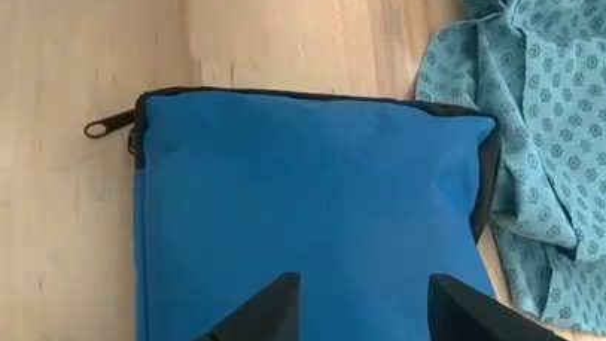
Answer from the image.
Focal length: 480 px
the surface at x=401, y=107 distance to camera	21 centimetres
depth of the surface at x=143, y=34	24 centimetres
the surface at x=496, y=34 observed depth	32 centimetres
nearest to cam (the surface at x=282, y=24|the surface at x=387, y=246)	the surface at x=387, y=246
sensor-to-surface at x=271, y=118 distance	19 centimetres
